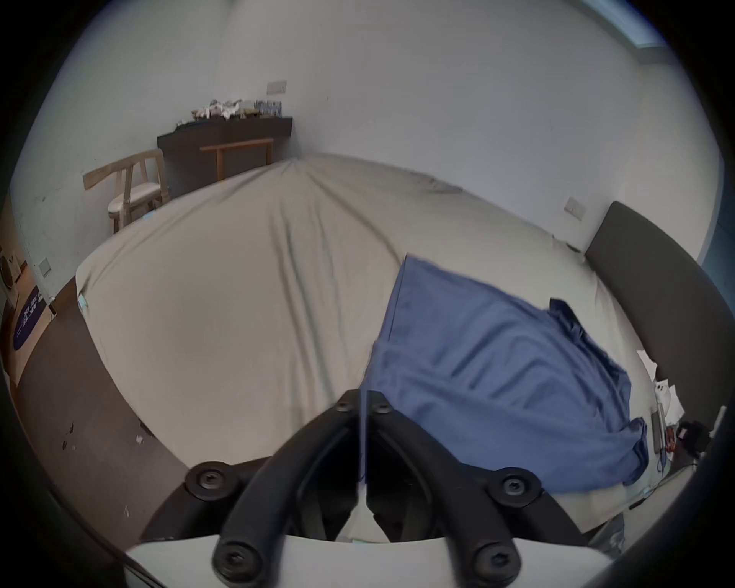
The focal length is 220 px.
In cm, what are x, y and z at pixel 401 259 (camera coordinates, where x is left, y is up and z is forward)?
(-7.0, 7.4, 44.4)

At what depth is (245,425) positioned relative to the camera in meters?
0.174

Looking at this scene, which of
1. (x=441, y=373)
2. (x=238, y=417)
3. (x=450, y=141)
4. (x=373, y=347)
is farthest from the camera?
(x=450, y=141)

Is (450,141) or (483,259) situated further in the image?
(450,141)

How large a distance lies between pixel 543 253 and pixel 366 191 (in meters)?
0.815

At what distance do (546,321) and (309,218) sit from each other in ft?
1.912

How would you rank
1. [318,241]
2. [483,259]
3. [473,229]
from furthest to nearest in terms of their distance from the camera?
[473,229], [483,259], [318,241]

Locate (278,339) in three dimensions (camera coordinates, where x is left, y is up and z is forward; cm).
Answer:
(11.3, -5.6, 25.8)

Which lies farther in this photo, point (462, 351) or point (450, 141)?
point (450, 141)

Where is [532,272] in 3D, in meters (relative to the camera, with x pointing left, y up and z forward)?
(-0.538, 0.075, 0.579)

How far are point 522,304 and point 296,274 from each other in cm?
43.3

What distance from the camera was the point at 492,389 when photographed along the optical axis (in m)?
0.237

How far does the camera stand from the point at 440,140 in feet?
3.373

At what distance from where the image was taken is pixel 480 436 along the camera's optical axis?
0.195m

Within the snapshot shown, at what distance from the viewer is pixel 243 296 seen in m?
0.293

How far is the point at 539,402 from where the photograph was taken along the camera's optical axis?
220 mm

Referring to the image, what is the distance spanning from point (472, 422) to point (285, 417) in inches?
8.25

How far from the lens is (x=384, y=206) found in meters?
0.659

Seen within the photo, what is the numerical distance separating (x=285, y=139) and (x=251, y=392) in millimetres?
1701

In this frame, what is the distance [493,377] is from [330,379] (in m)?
0.214

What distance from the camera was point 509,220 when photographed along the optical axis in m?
0.993

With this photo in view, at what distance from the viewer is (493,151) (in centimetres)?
95.5
